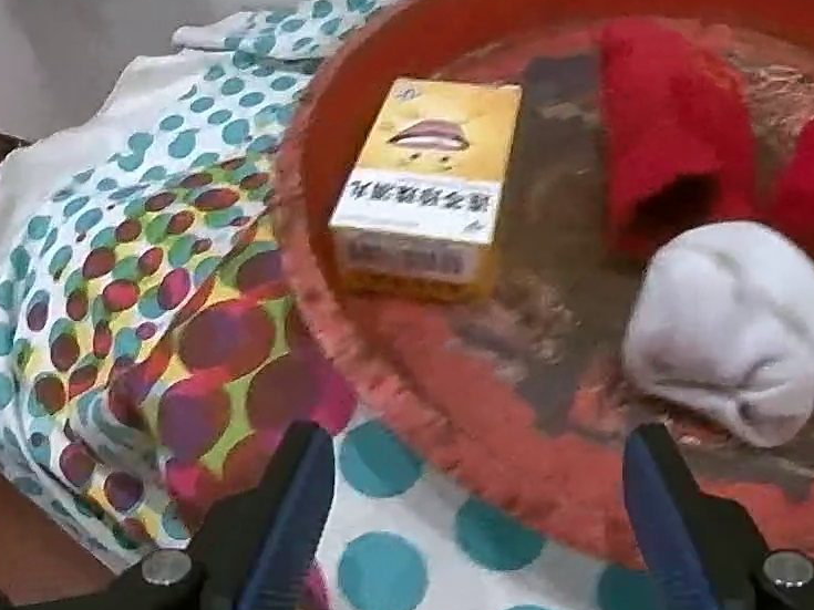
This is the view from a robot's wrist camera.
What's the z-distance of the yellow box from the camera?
21.5 cm
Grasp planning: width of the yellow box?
5.1 cm
